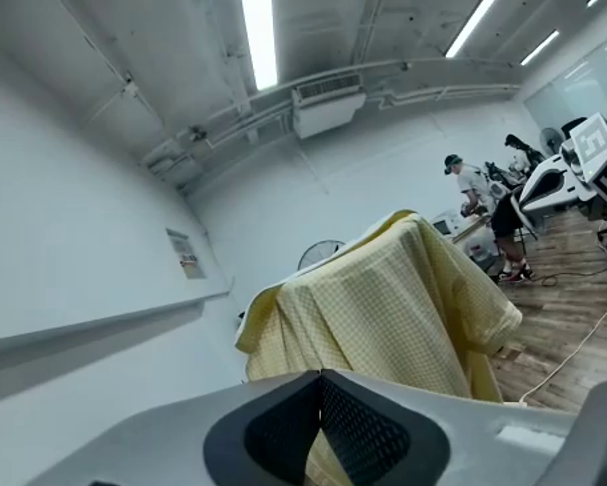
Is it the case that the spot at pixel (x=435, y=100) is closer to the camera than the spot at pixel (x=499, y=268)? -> Nope
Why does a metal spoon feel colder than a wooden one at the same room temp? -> Metal conducts heat away from your hand faster than wood does.
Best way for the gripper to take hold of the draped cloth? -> Pinch a loose fold and lift slowly.
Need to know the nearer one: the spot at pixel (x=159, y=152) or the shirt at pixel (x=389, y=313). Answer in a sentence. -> The shirt at pixel (x=389, y=313) is closest.
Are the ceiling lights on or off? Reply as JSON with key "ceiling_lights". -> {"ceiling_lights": "on"}
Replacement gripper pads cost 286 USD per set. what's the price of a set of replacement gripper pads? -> 286 USD
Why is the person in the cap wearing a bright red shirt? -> The shirt is white, not red.
